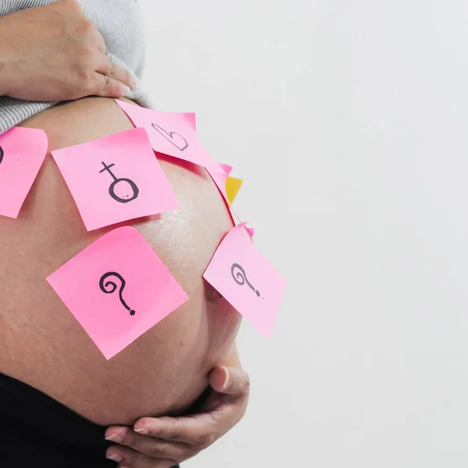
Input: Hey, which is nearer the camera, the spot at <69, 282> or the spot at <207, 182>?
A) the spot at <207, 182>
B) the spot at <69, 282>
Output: B
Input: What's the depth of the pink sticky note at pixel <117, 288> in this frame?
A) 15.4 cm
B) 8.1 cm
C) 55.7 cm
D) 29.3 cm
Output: C
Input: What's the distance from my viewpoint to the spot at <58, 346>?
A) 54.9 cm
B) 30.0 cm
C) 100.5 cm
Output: A
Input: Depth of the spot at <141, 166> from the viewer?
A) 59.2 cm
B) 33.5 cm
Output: A
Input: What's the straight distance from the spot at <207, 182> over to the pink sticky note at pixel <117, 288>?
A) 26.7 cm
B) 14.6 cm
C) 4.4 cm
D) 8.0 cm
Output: B
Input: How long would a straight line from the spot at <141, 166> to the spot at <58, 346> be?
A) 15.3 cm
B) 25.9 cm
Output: A
